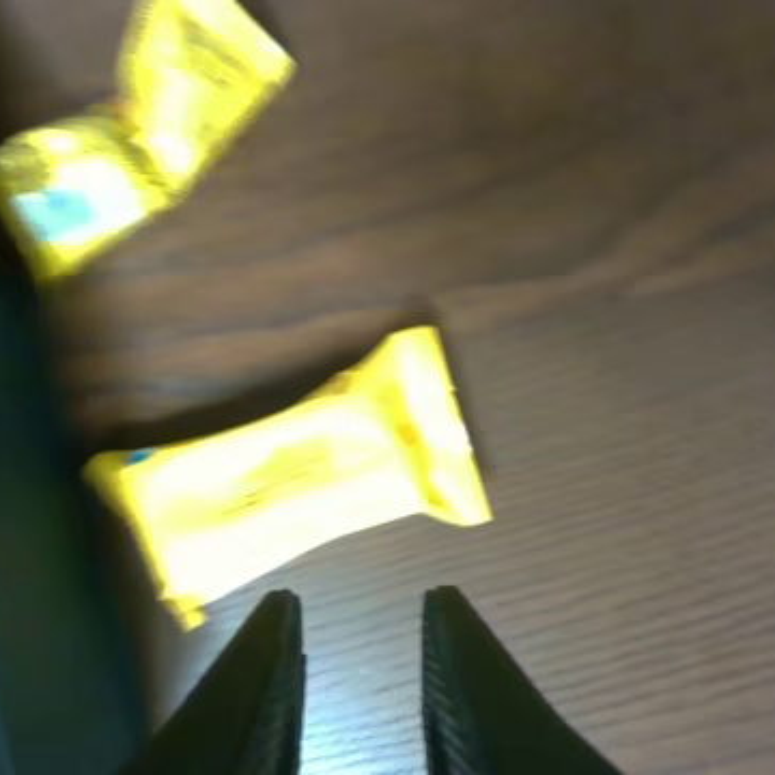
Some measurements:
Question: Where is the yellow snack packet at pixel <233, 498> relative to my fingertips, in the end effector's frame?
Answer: left: 3.8 cm, then down: 5.1 cm, then forward: 11.0 cm

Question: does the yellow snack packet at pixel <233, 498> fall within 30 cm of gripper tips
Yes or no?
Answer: yes

